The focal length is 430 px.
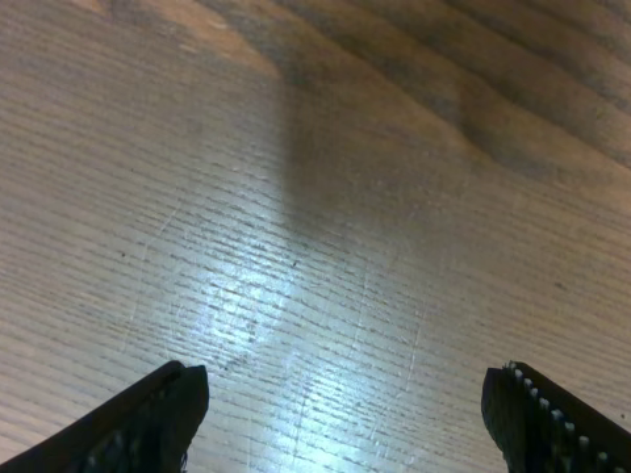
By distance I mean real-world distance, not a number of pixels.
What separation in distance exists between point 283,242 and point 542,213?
0.314 feet

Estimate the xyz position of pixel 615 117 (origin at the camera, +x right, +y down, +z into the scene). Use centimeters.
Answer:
(10.4, -4.1, 14.0)

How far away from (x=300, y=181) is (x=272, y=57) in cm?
4.3

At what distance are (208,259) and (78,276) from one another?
0.169 ft

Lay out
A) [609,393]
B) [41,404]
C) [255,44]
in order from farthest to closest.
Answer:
1. [41,404]
2. [609,393]
3. [255,44]

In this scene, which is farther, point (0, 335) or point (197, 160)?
point (0, 335)

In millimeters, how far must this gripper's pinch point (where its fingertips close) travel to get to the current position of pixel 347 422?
94

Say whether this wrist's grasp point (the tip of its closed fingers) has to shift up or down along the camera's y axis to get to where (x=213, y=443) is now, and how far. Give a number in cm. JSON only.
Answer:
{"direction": "down", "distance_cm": 5.5}

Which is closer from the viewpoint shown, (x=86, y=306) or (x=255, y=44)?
(x=255, y=44)

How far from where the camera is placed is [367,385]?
0.17 meters

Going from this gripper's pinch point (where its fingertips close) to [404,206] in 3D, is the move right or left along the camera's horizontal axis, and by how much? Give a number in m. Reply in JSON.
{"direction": "right", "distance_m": 0.026}

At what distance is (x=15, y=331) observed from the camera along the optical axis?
178 mm

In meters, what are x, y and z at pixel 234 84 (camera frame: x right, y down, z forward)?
(-0.027, -0.052, 0.148)

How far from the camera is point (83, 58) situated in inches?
5.90

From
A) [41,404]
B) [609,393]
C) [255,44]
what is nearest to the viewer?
[255,44]

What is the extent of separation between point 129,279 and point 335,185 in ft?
0.28

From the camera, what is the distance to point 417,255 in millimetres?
158

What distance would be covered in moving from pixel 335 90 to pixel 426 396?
125mm

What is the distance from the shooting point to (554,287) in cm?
15.6

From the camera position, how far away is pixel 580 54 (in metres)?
0.14

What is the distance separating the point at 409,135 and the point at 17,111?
13.7 cm

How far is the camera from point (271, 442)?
18.3 centimetres

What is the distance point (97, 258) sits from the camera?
168 millimetres

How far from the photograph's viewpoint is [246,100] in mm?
149

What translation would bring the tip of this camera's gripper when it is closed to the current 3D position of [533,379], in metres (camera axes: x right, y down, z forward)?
(0.037, -0.005, -0.014)

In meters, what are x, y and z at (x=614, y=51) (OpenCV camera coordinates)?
(0.100, -0.062, 0.135)

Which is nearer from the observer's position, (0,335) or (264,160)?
(264,160)
